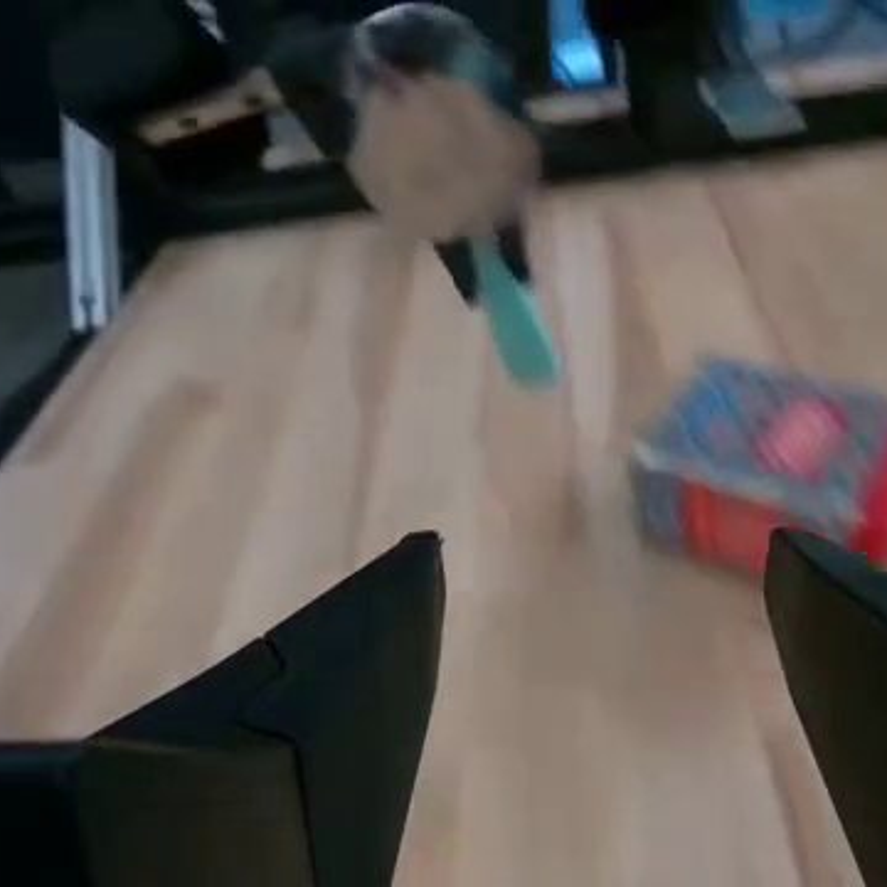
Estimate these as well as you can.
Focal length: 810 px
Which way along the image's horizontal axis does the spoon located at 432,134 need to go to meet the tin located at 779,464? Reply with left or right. right
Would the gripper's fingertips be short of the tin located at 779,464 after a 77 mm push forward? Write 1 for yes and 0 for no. 1
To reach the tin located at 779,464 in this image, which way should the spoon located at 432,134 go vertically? down
